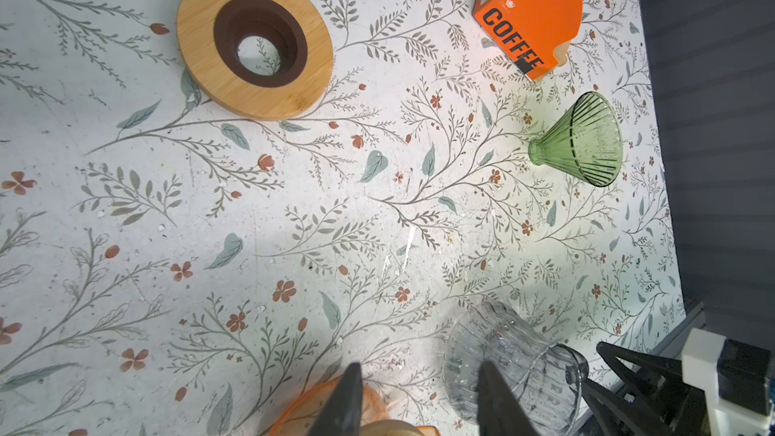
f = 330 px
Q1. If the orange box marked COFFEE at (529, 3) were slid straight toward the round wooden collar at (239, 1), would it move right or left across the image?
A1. Left

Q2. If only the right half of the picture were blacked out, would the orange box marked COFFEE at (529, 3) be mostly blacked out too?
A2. Yes

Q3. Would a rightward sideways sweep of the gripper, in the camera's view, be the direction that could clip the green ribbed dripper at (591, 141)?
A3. Yes

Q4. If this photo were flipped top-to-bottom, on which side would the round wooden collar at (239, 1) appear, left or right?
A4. Left

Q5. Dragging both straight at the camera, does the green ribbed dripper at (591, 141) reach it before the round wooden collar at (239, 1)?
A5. No

